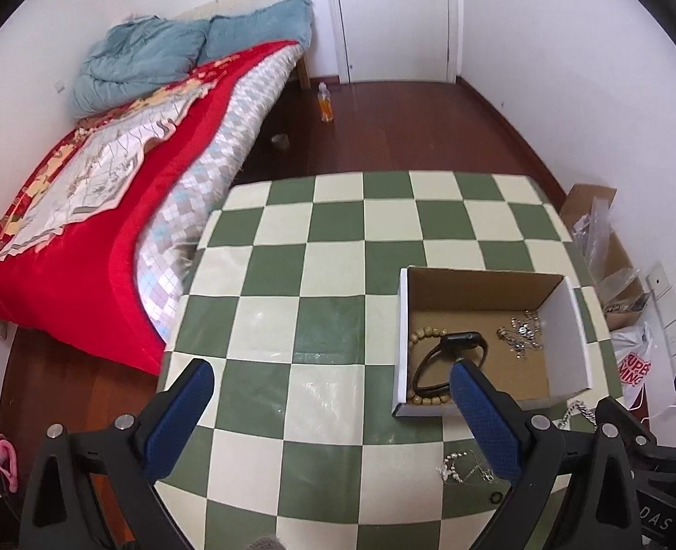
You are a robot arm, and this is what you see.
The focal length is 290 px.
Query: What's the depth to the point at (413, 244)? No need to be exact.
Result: Around 0.36 m.
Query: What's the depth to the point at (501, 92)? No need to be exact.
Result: Around 1.25 m.
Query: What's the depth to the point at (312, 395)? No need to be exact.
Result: Around 0.26 m.
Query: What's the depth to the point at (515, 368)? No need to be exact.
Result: Around 0.25 m.
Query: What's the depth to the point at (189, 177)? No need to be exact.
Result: Around 0.48 m.
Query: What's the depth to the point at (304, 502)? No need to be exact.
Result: Around 0.20 m.
